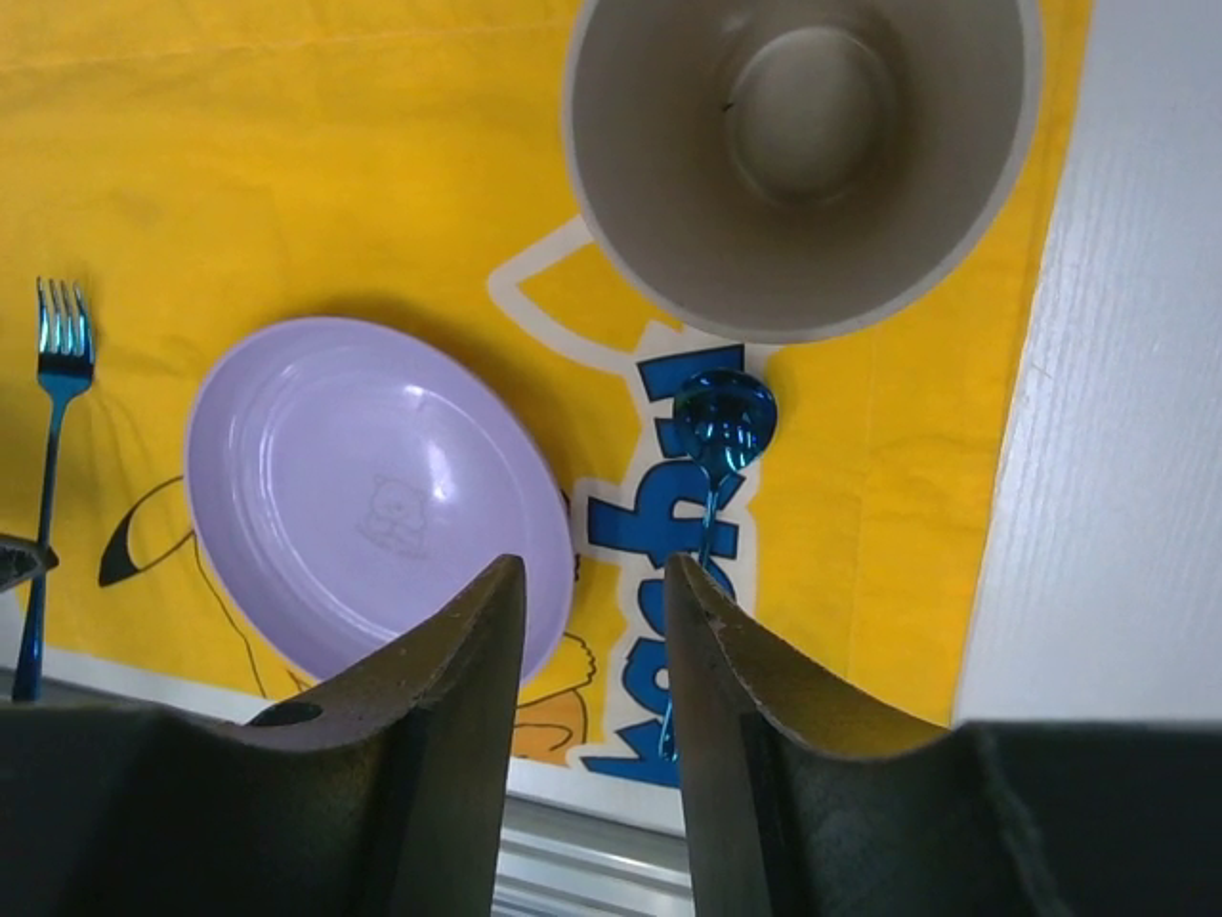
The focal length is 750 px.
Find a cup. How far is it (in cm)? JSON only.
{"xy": [787, 163], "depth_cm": 25.7}
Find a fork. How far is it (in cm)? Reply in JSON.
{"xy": [65, 329], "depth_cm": 37.0}
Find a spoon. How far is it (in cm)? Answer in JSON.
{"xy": [722, 405], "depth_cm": 26.7}
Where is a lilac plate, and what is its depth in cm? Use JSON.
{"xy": [363, 476], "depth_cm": 35.6}
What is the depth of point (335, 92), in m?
0.29
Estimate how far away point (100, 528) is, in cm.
42.9
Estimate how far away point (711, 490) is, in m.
0.30
